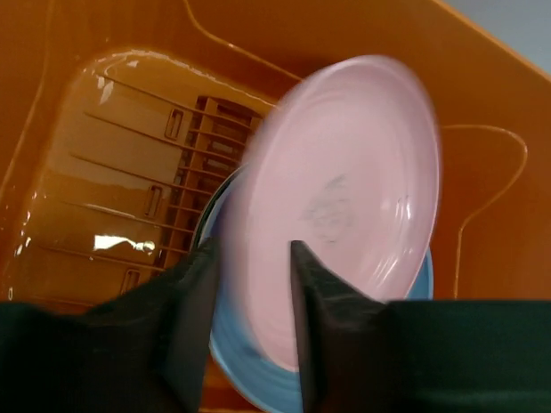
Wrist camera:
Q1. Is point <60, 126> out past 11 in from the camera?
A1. No

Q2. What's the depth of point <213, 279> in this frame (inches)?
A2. 5.2

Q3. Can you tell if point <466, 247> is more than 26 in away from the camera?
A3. No

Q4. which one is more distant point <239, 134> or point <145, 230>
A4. point <239, 134>

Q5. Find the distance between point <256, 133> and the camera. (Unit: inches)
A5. 11.7

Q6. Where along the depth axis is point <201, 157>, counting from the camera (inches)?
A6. 10.8

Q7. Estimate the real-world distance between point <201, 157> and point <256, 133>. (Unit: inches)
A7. 2.1

